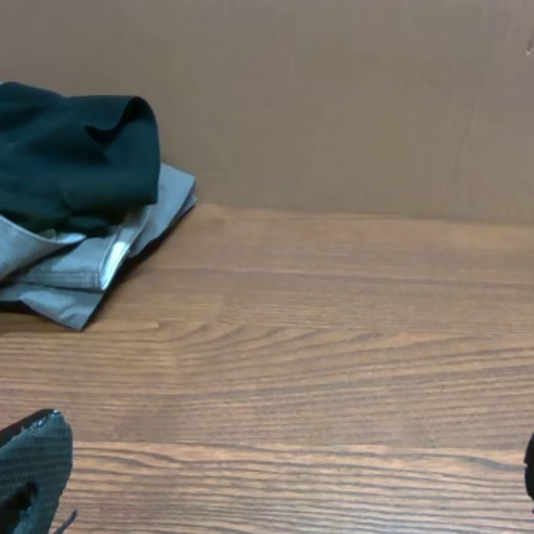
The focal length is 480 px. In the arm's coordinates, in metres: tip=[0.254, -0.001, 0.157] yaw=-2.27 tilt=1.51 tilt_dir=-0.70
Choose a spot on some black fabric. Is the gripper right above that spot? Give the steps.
Black fabric: pixel (15, 150)
Going straight down, the gripper lands: below the picture
Error right in the picture ≈ -0.234 m
Error up in the picture ≈ 0.325 m
Picture right, in the arm's axes = (cos(yaw), sin(yaw)) = (cos(-2.27), sin(-2.27)) = (-0.644, -0.765)
Picture up, in the arm's axes = (-sin(yaw), cos(yaw)) = (0.765, -0.644)
Move = error right * picture right + error up * picture up = -0.234 * (-0.644, -0.765) + 0.325 * (0.765, -0.644) = (0.399, -0.030) m
New position = tip + move = (0.254, -0.001) + (0.399, -0.030) = (0.653, -0.031) m
Distance to move = sqrt(0.399^2 + (-0.030)^2) = 0.400 m
Lined up (within 0.02 m)? 0.400 >= 0.02, so no
